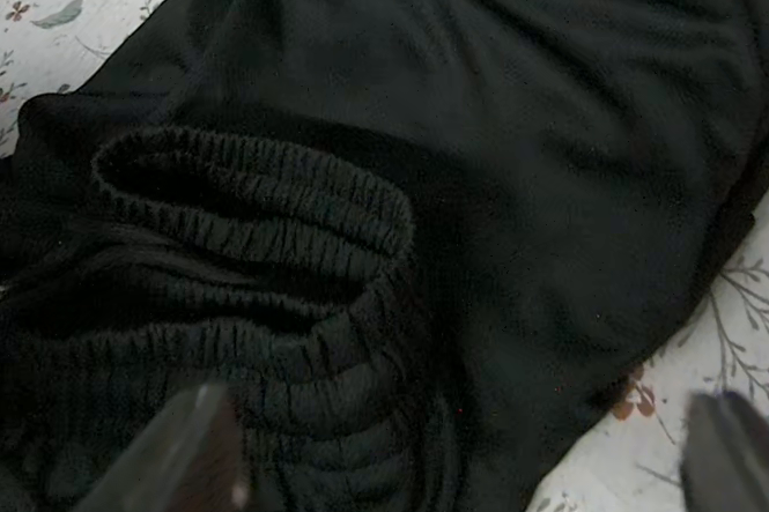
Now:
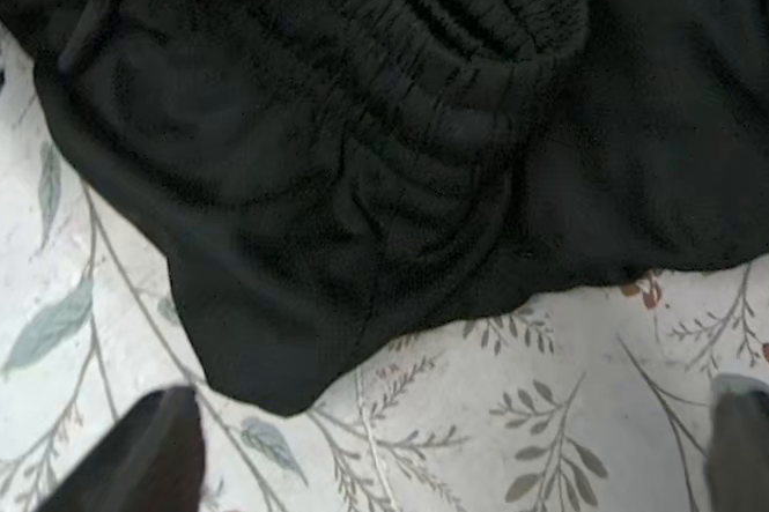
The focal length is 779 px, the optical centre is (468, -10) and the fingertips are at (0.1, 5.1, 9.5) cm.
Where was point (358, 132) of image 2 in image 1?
[286, 456]
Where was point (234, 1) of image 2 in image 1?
[128, 419]
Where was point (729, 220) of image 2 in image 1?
[643, 286]
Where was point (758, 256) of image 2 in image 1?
[708, 291]
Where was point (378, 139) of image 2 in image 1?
[302, 450]
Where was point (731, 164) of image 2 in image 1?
[623, 234]
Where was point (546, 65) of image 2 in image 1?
[382, 284]
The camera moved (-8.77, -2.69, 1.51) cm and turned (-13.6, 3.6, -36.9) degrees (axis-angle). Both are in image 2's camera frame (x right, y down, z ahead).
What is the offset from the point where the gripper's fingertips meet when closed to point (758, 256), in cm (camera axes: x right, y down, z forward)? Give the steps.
Same point in image 1: (708, 291)
Lens distortion: small
With the camera's turn undone = (708, 291) rotated by (13.6, -3.6, 36.9) degrees = (489, 163)
Shift in x = 489 − 758 = -269 px
Pixels from centre = 489 − 468 = 21 px
Depth = (focal length × move right − pixels from centre × move ahead) ÷ shift = (779 × (-8.77) − 21 × 1.51) ÷ (-269) = (-6831.83 − 31.71) ÷ (-269) = -6863.54 ÷ (-269) = 25.5 cm
Right of the camera ≈ 9.5 cm
Down from the camera ≈ 8.1 cm
From the fingertips = (right, down, depth) − fingertips = (9.5, 8.1, 25.5) − (0.1, 5.1, 9.5) = (9.4, 3.0, 16.0) cm
If I closed now, would that point be between the fingertips? no
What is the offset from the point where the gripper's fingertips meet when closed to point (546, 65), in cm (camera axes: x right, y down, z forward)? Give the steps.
Same point in image 1: (382, 284)
Lens distortion: small
With the camera's turn undone = (382, 284) rotated by (13.6, -3.6, 36.9) degrees = (242, -19)
Shift in x = 242 − 546 = -304 px
Pixels from centre = 242 − 468 = -226 px
Depth = (focal length × move right − pixels from centre × move ahead) ÷ shift = (779 × (-8.77) − (-226) × 1.51) ÷ (-304) = (-6831.83 − (-341.26)) ÷ (-304) = -6490.57 ÷ (-304) = 21.4 cm
Right of the camera ≈ 2.1 cm
Down from the camera ≈ 1.9 cm
From the fingertips = (right, down, depth) − fingertips = (2.1, 1.9, 21.4) − (0.1, 5.1, 9.5) = (2.0, -3.2, 11.9) cm
If I closed now, would that point be between the fingertips? no
